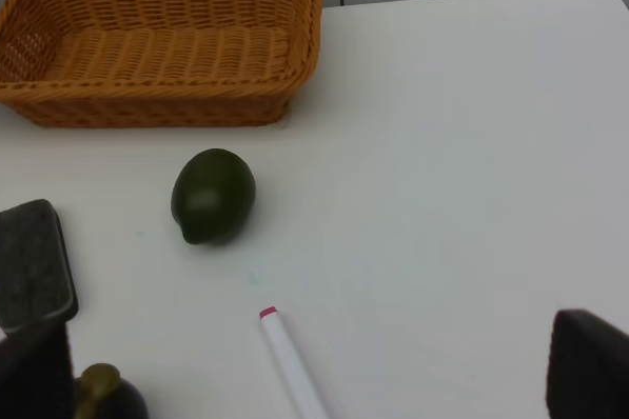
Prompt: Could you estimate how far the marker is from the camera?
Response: 15.2 inches

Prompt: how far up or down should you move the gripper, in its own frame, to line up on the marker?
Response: down 7.2 inches

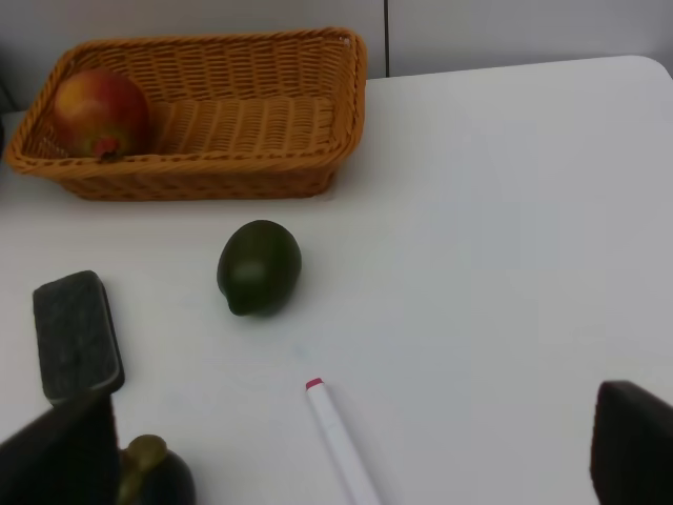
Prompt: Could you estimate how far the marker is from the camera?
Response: 15.0 inches

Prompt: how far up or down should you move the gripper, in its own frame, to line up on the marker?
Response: down 7.2 inches

